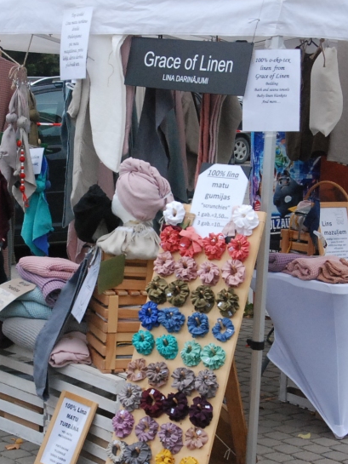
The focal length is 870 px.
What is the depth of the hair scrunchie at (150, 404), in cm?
349.8
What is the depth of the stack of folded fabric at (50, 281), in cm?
435.5
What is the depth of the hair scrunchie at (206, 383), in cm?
340.2
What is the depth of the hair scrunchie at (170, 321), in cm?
356.4
